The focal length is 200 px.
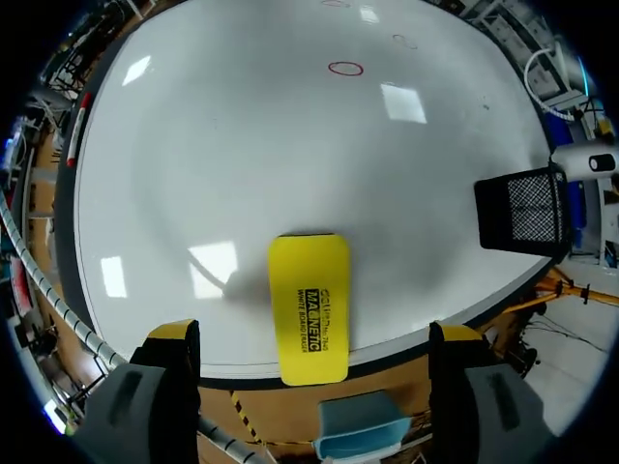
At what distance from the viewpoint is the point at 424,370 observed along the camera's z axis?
172 millimetres

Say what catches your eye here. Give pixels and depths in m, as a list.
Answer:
- eraser (309, 320): 0.120 m

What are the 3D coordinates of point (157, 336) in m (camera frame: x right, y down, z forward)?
(-0.066, 0.042, 0.058)

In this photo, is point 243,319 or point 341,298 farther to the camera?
point 243,319

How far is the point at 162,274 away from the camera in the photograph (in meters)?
0.134

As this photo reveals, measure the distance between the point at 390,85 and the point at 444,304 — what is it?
218 millimetres

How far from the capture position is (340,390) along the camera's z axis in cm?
16.4

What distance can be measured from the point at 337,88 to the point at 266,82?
0.203 feet

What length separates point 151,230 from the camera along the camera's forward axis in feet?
0.434

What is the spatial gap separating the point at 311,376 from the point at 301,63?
261 millimetres

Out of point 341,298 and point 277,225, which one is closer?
point 341,298

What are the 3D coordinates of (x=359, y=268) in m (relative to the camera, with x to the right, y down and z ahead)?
(0.034, 0.024, 0.149)

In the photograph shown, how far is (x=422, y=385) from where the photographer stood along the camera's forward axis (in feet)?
0.570

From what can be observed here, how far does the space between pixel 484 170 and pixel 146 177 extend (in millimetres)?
341

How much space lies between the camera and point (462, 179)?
0.157 metres

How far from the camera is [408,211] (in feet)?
0.497

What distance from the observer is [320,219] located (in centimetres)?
14.5
